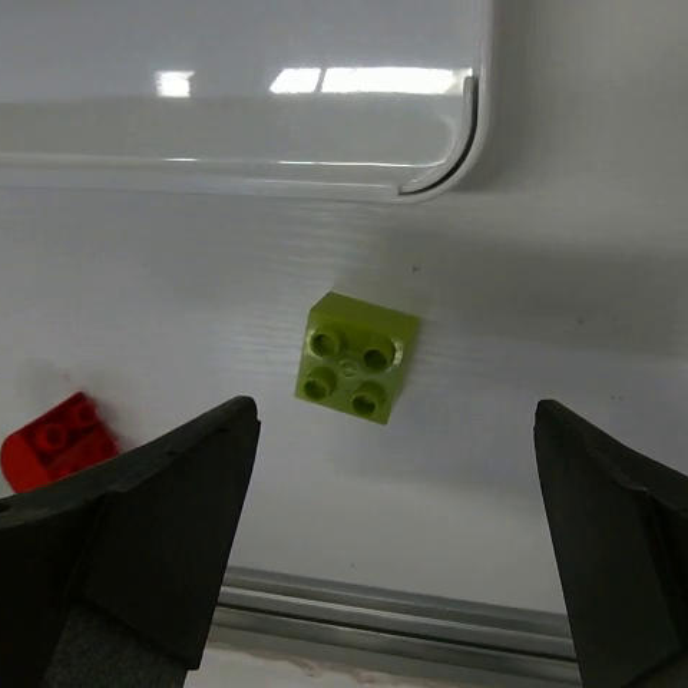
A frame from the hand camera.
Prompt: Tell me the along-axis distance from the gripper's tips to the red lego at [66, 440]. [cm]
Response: The red lego at [66, 440]: 2.1 cm.

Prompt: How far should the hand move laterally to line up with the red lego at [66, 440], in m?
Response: Roughly 0.122 m left for the red lego at [66, 440].

